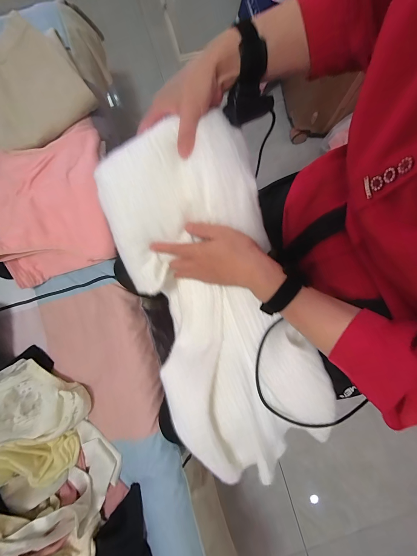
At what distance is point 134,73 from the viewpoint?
1.16 metres

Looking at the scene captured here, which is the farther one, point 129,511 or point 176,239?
point 129,511

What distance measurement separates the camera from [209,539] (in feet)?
1.60

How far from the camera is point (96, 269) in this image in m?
0.57

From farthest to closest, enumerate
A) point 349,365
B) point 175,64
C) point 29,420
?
point 175,64
point 29,420
point 349,365

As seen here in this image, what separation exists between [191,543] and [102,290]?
502mm

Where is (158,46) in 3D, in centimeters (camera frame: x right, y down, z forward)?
(-23.4, -109.2, 121.4)

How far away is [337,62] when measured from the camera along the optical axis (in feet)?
1.10

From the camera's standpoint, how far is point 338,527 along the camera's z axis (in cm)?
82.9

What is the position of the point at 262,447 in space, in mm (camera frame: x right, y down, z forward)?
(87, 274, 416)

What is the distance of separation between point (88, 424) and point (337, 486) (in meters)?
0.87

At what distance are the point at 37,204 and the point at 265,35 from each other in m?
0.50

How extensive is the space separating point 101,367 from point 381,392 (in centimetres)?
48.0

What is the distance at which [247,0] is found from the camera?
0.89 metres

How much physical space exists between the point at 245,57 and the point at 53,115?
523 mm

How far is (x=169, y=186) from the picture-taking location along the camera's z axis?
326mm

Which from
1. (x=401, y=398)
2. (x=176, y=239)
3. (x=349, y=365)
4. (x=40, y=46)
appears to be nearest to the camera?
(x=401, y=398)

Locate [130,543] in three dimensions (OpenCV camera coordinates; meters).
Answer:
(-0.137, 0.467, 0.453)

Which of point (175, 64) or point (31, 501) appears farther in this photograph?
point (175, 64)

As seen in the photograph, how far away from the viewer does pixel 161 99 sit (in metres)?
0.33

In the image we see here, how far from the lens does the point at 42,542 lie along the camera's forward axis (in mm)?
417

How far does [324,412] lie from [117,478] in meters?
0.42

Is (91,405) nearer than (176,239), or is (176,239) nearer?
(176,239)
